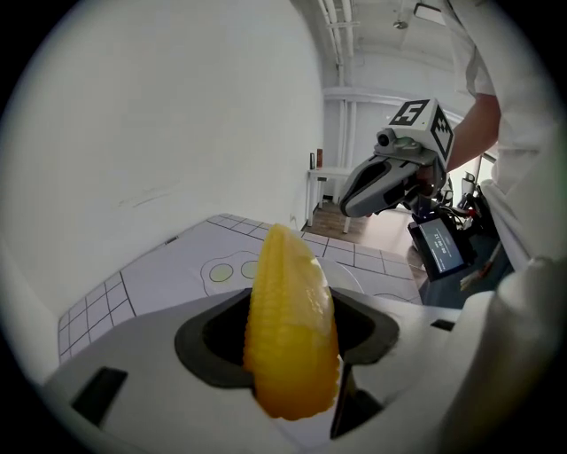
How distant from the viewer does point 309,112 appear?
1116mm

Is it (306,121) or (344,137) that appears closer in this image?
(306,121)

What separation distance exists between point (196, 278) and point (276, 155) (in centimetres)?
76.3

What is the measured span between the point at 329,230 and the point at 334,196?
41.74 inches

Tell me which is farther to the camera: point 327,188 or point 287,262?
point 327,188

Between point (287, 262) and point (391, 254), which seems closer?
point (287, 262)

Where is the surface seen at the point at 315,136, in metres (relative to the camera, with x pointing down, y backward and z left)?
(-1.107, -1.450, -0.378)

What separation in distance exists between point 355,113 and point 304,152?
161.0cm

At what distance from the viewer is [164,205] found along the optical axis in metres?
0.28

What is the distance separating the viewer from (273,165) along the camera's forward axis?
738mm

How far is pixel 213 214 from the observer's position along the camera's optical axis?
44.6 centimetres

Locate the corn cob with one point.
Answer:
(290, 337)

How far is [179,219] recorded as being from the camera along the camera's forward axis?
1.085 feet

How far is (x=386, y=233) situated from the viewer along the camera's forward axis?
152.8 cm

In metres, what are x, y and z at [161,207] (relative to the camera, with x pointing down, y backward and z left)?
(-0.049, -0.277, 0.326)

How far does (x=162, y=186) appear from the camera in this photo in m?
0.27

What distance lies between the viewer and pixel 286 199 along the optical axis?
39.34 inches

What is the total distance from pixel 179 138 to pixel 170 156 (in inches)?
2.22
